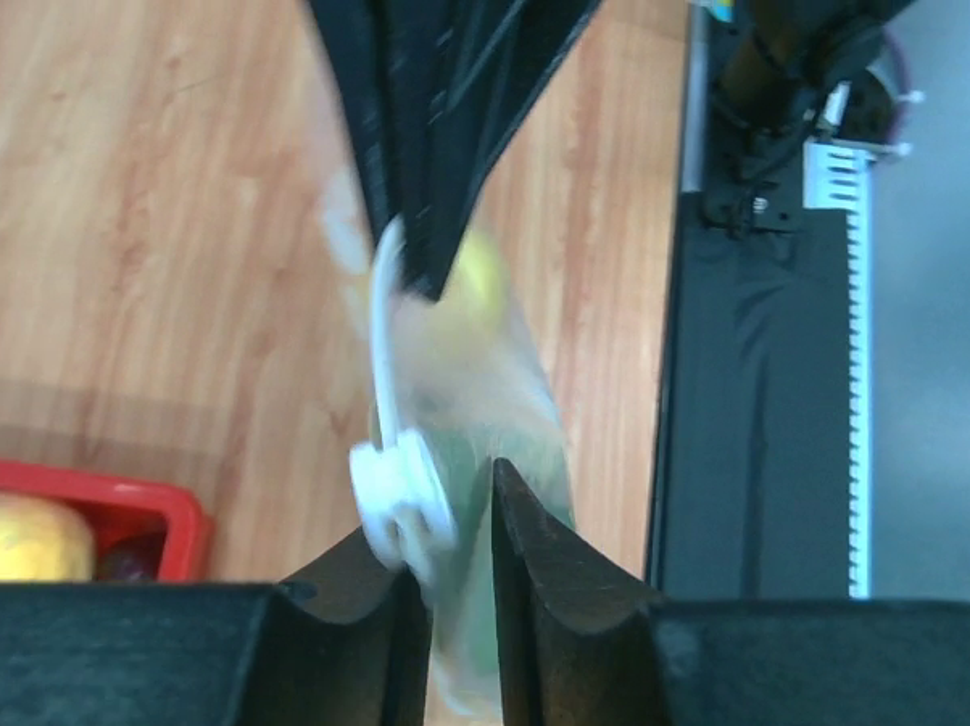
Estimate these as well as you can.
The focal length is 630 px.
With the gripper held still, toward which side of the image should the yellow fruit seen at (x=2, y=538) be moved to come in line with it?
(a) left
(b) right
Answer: (b)
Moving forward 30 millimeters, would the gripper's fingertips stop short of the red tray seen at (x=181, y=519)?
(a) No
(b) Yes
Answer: (b)
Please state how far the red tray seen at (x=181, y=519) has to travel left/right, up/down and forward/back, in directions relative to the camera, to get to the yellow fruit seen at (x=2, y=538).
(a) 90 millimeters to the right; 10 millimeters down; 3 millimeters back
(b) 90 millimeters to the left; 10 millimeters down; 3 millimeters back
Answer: (b)
